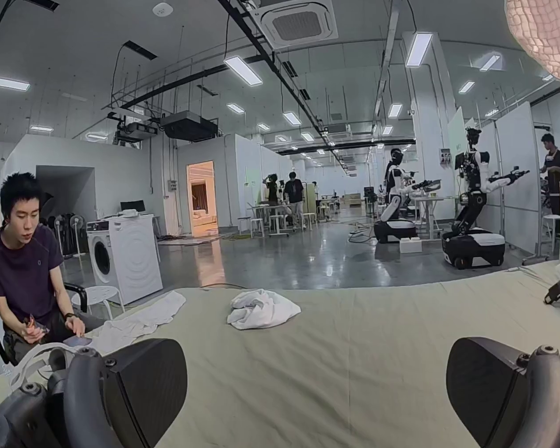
### Which is farther away in this picture, pixel 170,233 or pixel 284,40?
Ranking pixel 170,233 and pixel 284,40 by depth, the farther comes out as pixel 170,233.

### Could you estimate how far pixel 290,38 is from the camera? (Unit: meters)
The photo places pixel 290,38 at a depth of 3.04 m.

### Pixel 160,173 or pixel 264,417: which one is nearer the camera?
In the depth comparison of pixel 160,173 and pixel 264,417, the closer one is pixel 264,417.

